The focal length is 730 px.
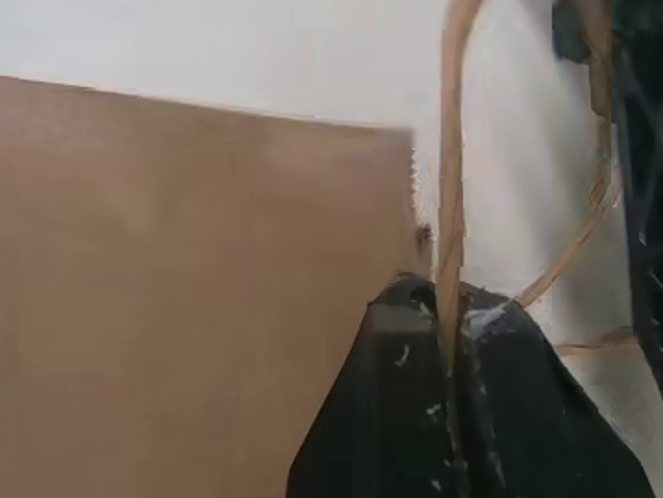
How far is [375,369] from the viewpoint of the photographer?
71 millimetres

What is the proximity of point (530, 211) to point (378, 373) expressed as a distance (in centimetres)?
13.8

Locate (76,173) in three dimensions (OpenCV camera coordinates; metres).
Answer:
(-0.048, -0.014, 0.141)

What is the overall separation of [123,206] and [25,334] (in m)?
0.031

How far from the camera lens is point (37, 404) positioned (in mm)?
112

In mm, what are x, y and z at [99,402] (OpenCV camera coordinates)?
(-36, 24, 115)

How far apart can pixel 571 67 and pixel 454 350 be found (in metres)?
0.175

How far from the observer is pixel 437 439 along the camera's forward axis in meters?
0.064

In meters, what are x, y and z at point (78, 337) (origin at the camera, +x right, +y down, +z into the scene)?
(-0.041, 0.014, 0.121)

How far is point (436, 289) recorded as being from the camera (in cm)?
8.6

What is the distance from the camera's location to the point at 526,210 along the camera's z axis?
198 millimetres

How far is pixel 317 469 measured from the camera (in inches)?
2.51

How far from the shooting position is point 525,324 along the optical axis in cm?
7.7

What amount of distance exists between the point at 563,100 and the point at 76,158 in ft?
0.471

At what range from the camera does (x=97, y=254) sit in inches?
5.13

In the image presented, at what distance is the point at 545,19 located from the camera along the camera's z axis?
23.8 centimetres
